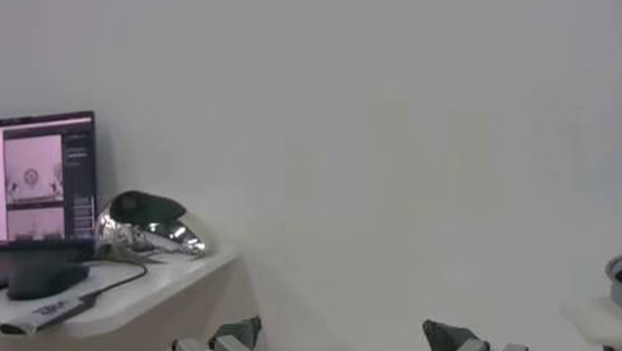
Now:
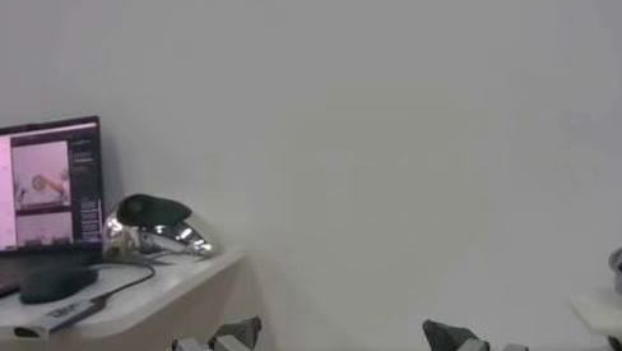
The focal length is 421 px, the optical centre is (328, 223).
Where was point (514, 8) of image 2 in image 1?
[515, 13]
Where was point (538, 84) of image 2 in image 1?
[537, 91]
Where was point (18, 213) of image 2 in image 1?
[9, 207]
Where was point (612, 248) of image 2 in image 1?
[608, 256]
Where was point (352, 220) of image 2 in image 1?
[348, 222]
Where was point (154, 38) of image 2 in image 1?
[152, 34]
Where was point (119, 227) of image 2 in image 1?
[111, 224]
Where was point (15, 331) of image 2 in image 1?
[1, 327]
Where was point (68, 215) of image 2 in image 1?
[60, 210]
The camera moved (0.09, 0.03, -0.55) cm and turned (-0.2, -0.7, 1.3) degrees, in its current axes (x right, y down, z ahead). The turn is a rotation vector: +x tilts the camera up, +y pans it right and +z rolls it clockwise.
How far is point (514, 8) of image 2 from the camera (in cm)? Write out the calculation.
In image 1: (515, 13)
Lens distortion: small
Without the rotation = (515, 13) rotated by (0.2, 0.7, -1.3) degrees = (517, 6)
Shift in x = 517 - 514 = 3 px, too small to triangulate
Depth by eye: about 63.1 cm
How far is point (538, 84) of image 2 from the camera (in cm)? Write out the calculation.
In image 1: (537, 91)
Lens distortion: small
Without the rotation = (537, 91) rotated by (0.2, 0.7, -1.3) degrees = (541, 84)
Shift in x = 541 - 538 = 3 px, too small to triangulate
Depth by eye: about 63.7 cm
